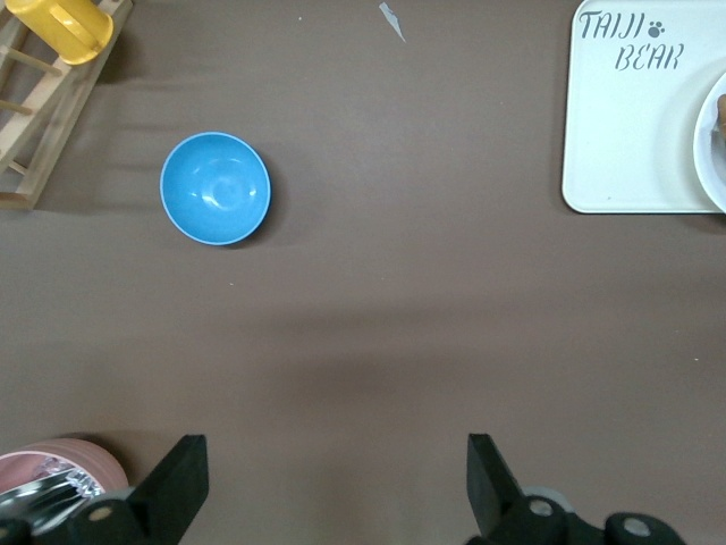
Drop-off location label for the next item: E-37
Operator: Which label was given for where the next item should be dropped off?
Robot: The drop-off location label is E-37.
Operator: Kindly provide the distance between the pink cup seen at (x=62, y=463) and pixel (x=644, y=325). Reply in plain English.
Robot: The 3D distance between the pink cup seen at (x=62, y=463) and pixel (x=644, y=325) comes to 83.3 centimeters.
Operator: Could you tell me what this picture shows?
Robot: It shows a brownish-grey surface seen from above, with several pieces of tableware around it and two black gripper fingers at the bottom edge.
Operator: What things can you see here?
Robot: Blue bowl, yellow mug, wooden rack, white tray, white dish, pink container with shiny items, small pale scrap, black gripper fingers.
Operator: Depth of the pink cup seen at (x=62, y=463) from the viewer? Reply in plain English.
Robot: The distance from the camera to the pink cup seen at (x=62, y=463) is 61.3 centimeters.
